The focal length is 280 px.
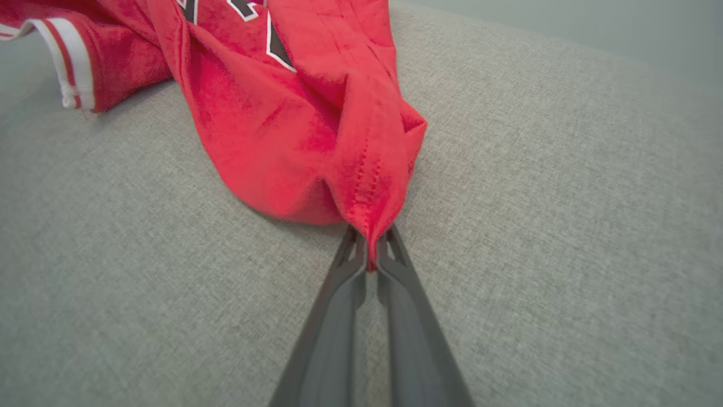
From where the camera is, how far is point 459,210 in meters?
0.117

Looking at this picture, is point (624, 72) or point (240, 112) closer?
point (240, 112)

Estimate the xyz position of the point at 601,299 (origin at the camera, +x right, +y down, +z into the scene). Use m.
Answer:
(0.084, 0.033, 0.095)

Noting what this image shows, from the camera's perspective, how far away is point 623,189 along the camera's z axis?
0.122 meters

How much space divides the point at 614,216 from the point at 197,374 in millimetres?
171

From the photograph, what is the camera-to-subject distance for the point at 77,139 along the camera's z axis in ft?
0.540

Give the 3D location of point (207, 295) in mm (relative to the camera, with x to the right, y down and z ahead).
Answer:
(-59, 35, 106)

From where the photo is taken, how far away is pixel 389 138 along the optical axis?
93 mm

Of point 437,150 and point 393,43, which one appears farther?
point 393,43

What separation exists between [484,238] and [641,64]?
0.212m

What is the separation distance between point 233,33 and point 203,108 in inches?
2.65

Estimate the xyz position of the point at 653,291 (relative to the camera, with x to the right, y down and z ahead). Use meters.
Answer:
(0.105, 0.031, 0.096)

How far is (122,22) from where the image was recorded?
6.33 inches

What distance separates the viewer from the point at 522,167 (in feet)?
0.425

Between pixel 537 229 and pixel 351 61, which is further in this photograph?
pixel 351 61

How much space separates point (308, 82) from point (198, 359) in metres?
0.121

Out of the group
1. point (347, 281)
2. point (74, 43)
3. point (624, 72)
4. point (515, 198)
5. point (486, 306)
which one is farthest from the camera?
point (624, 72)

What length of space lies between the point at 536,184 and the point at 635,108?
0.106 metres

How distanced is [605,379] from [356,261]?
0.086 m

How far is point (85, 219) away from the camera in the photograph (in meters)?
0.133

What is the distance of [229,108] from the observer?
0.467ft

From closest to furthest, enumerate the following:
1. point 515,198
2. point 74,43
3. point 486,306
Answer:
point 486,306, point 515,198, point 74,43

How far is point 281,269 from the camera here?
108mm
